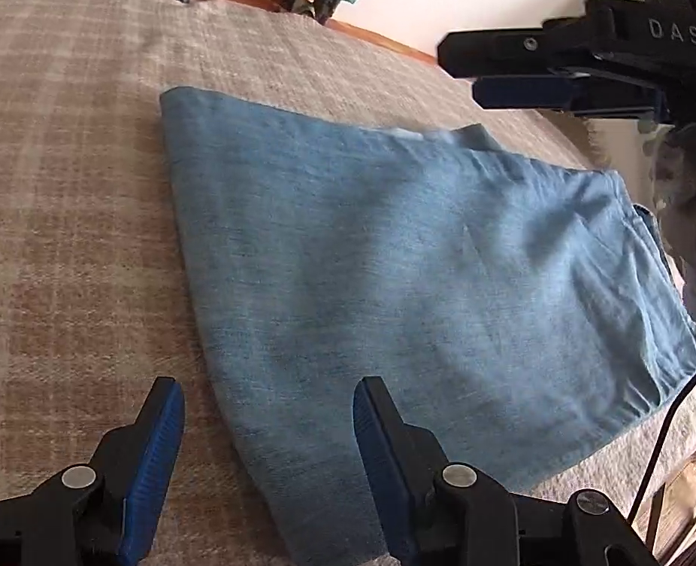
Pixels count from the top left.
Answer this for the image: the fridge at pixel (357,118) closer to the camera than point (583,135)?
This image doesn't seem to have a fridge in it.
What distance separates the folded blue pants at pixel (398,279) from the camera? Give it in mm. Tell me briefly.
The z-distance from the camera to the folded blue pants at pixel (398,279) is 215 millimeters.
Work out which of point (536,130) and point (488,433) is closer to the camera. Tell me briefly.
Between point (536,130) and point (488,433), the one more in the foreground is point (488,433).
